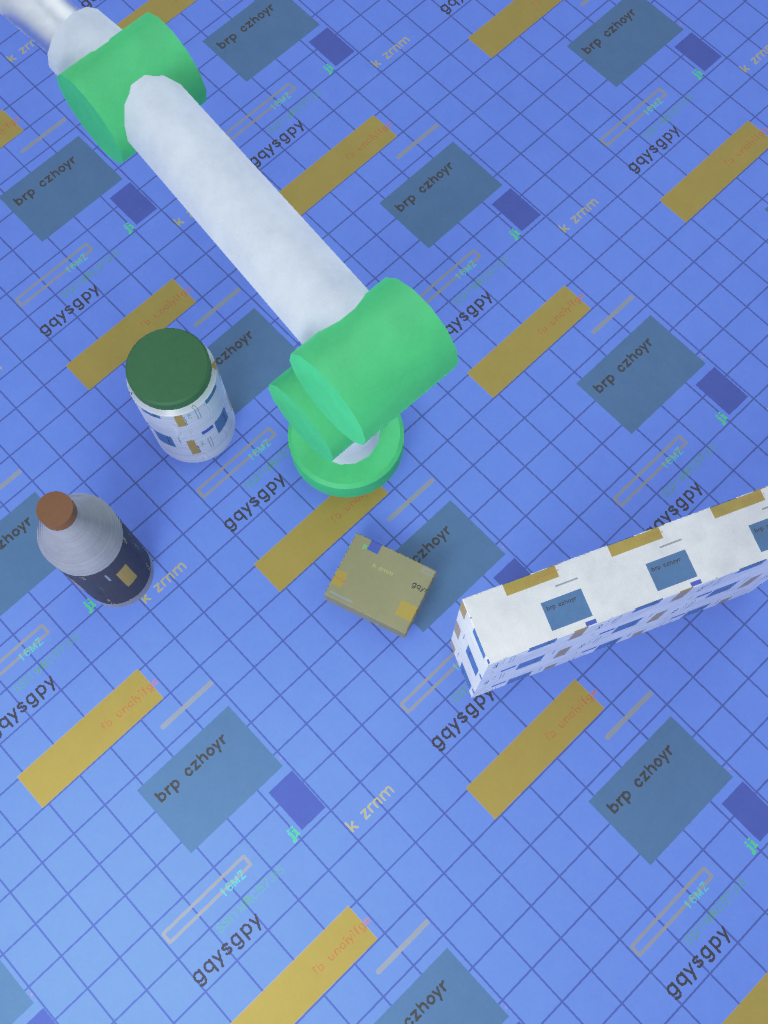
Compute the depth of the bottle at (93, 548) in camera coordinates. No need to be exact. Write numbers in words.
ninety-four centimetres
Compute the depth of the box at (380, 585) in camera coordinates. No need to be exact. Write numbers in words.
one hundred seven centimetres
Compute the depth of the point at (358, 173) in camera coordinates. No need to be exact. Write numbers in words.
one hundred twenty-three centimetres
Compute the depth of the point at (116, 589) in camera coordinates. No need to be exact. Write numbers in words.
one hundred three centimetres
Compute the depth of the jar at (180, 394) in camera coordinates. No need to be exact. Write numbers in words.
ninety-nine centimetres
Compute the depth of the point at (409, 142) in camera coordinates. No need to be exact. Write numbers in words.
one hundred twenty-five centimetres
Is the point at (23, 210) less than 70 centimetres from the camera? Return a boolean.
false
